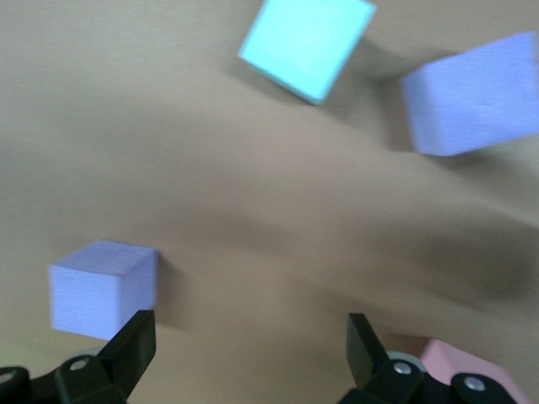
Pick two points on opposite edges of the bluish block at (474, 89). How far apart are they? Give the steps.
Actual size ≈ 5.6 cm
Edge pixels: (465, 53), (490, 145)
Size in the image = sqrt((490 - 465)^2 + (145 - 53)^2) = 95 px
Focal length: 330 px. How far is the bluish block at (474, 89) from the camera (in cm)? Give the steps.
Depth = focal length * actual size / size in the image = 330 * 5.6 / 95 = 19.5 cm
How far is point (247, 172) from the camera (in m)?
0.28
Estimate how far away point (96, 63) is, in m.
0.28
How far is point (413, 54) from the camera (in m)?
0.24
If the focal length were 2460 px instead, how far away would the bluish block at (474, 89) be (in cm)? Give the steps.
Depth = focal length * actual size / size in the image = 2460 * 5.6 / 95 = 145.0 cm
